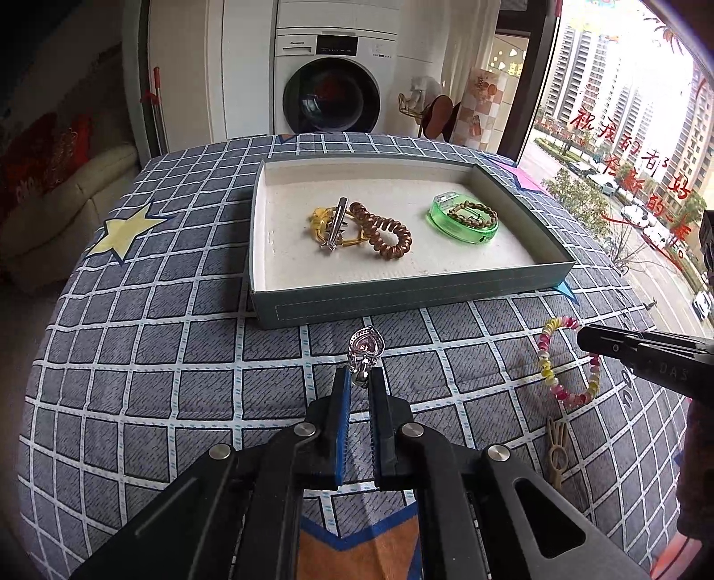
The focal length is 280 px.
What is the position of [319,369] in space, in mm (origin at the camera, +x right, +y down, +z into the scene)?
(-24, 38, 160)

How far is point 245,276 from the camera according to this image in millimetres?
202

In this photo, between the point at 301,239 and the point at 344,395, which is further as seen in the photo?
the point at 301,239

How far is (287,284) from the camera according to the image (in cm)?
19.8

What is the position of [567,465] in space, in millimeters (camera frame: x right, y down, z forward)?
(142, 110, 124)

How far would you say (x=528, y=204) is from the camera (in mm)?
350

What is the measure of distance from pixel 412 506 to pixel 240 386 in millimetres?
118

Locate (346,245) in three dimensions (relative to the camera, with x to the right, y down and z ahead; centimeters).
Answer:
(-1.1, -5.0, 22.8)

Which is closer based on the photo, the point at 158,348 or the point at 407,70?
the point at 158,348

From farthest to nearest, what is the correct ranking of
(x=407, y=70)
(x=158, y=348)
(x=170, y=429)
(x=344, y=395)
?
(x=407, y=70)
(x=158, y=348)
(x=170, y=429)
(x=344, y=395)

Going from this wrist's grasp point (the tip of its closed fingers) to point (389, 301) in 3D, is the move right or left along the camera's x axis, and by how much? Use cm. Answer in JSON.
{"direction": "right", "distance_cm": 2.0}

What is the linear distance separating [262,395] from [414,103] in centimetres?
146.0

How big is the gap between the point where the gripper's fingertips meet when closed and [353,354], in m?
0.012

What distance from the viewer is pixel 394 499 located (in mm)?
116

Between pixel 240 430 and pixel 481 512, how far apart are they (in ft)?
0.414

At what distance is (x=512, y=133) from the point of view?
95.8 centimetres

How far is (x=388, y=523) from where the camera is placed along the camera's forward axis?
0.107 m

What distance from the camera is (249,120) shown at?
3.640 feet

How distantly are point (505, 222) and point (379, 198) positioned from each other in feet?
0.516

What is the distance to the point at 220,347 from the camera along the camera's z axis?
0.161 m

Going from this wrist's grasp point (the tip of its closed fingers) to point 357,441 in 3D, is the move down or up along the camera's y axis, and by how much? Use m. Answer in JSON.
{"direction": "down", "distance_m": 0.038}

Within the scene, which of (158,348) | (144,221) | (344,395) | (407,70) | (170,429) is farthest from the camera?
(407,70)

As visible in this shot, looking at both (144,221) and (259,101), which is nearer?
(144,221)

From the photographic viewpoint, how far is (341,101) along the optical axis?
1024 millimetres

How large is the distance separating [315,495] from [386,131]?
1.578 metres

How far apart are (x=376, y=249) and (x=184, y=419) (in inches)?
7.25

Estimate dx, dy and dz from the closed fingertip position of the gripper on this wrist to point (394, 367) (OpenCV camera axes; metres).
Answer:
(0.022, 0.003, 0.035)
